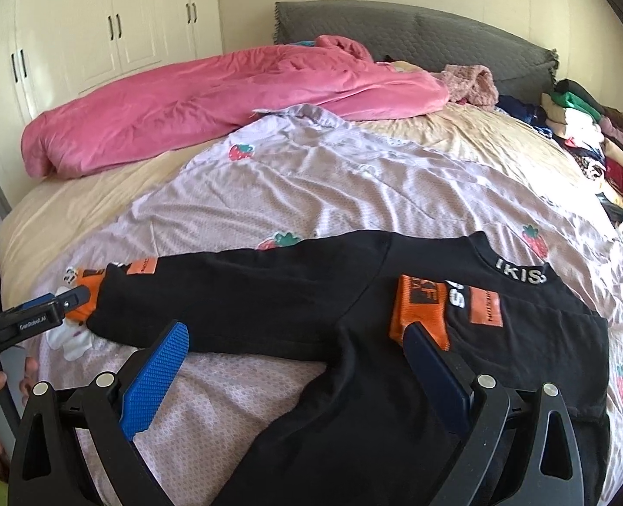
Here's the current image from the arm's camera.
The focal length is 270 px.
distance camera the point at (391,74)
Report lengths in cm.
77 centimeters

Does the point at (270,461) fall at a range of less than 8.9 centimeters from the camera?
no

How far from the camera would you say the point at (183,433) is? Report lengths in cm.
15 centimeters

